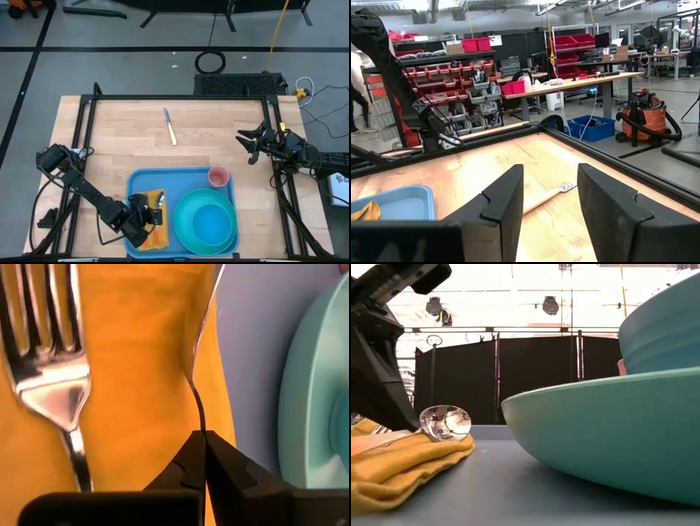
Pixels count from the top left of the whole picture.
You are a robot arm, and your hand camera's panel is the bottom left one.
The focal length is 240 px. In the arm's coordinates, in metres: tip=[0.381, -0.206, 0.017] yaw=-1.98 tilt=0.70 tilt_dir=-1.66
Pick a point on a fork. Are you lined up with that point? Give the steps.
Fork: at (54, 373)
Spot straight below the gripper: (172, 428)
Offset right in the image ≈ -0.055 m
Offset up in the image ≈ 0.031 m
Image right, in the arm's axes = (cos(yaw), sin(yaw)) = (cos(-1.98), sin(-1.98)) = (-0.398, -0.917)
Image up, in the arm's axes = (-sin(yaw), cos(yaw)) = (0.917, -0.398)
Move = offset right × image right + offset up × image up = -0.055 × (-0.398, -0.917) + 0.031 × (0.917, -0.398) = (0.050, 0.038) m
Goal = tip + move = (0.381, -0.206) + (0.050, 0.038) = (0.431, -0.168) m
Distance to move = √(0.050² + 0.038²) = 0.063 m
Lined up (within 0.02 m)? 0.063 ≥ 0.02, so no
